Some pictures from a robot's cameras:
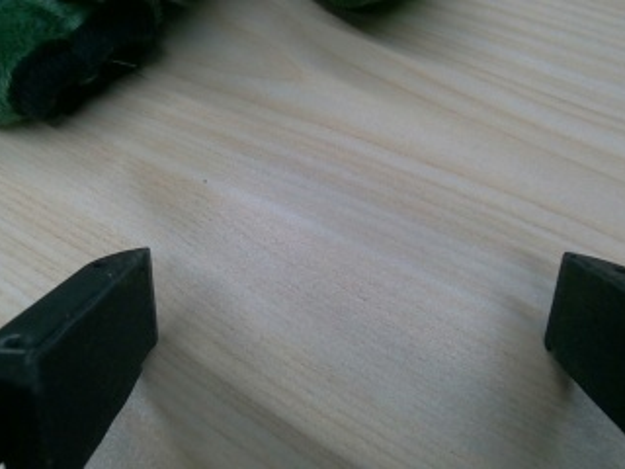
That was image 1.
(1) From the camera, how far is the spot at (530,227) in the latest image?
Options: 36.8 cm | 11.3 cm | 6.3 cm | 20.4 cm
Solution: 11.3 cm
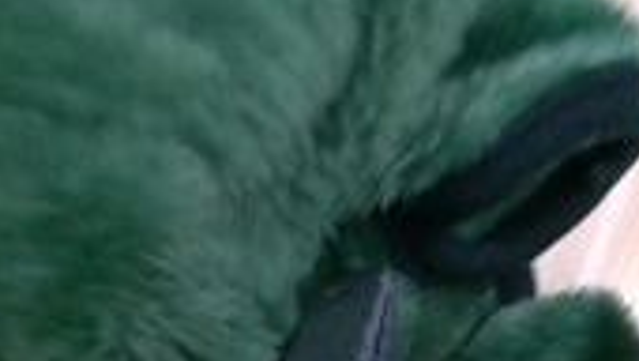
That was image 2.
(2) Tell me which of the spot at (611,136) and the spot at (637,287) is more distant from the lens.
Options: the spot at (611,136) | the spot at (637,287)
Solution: the spot at (637,287)
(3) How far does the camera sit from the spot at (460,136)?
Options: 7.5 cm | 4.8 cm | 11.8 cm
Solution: 11.8 cm
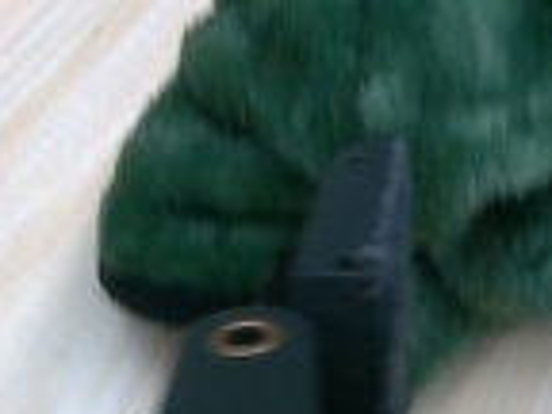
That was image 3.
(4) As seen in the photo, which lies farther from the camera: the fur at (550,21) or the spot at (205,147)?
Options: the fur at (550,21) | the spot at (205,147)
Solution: the spot at (205,147)
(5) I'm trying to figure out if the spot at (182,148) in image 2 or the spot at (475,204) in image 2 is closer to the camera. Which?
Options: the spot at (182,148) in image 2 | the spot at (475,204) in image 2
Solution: the spot at (182,148) in image 2
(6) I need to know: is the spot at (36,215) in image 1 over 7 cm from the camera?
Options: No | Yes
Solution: Yes
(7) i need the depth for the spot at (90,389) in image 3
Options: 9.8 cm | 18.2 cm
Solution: 18.2 cm
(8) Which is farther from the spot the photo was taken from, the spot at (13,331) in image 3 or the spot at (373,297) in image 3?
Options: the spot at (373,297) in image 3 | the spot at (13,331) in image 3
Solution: the spot at (13,331) in image 3
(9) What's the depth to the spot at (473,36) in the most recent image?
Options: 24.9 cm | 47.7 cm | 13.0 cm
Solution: 13.0 cm
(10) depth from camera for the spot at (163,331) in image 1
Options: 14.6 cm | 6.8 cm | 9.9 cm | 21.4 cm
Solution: 9.9 cm
